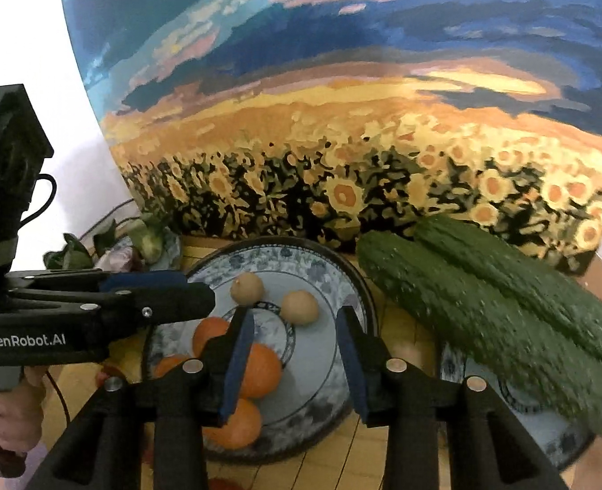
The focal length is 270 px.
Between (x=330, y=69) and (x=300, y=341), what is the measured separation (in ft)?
0.555

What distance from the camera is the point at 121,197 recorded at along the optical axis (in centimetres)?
35.0

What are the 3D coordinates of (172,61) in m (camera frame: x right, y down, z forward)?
(-0.097, -0.139, 0.157)

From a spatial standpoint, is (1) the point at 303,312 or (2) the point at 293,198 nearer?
(1) the point at 303,312

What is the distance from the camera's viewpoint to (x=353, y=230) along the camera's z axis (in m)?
0.207

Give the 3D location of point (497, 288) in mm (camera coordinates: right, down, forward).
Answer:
(102, 23, 114)

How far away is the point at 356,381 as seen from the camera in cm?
7.9

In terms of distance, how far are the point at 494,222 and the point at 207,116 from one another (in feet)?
0.726

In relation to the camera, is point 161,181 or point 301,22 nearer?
point 301,22

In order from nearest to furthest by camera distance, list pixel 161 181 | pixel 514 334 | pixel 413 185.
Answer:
pixel 514 334 → pixel 413 185 → pixel 161 181

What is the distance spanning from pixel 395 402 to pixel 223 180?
209 mm

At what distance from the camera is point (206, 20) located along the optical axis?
0.128 m

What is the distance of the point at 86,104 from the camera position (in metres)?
0.255

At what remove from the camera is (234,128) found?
0.184m

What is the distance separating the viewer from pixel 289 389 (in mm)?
151

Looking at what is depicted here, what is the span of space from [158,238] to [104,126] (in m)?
0.151

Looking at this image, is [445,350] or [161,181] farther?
[161,181]

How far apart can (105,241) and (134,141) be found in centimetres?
11.0

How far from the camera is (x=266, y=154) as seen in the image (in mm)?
190

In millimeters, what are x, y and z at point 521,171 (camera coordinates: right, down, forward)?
(134, -44, 121)

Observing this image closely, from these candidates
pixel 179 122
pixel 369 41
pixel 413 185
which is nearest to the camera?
pixel 369 41

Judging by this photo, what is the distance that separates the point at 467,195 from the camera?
15.0cm

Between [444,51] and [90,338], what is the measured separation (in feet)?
0.653
